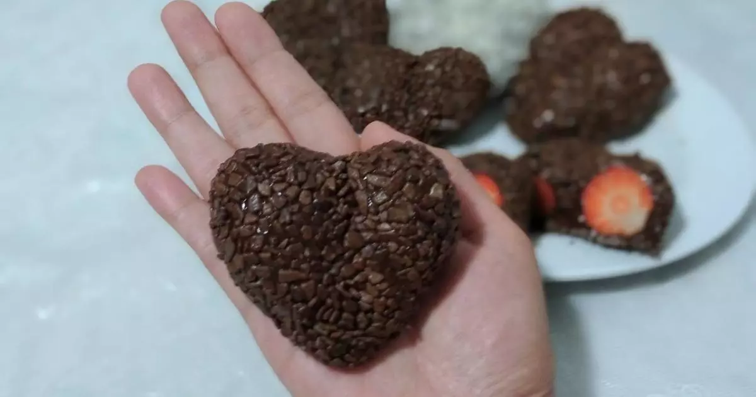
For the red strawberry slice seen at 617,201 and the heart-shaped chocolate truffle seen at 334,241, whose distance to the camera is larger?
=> the red strawberry slice
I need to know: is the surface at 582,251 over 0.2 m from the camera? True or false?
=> true
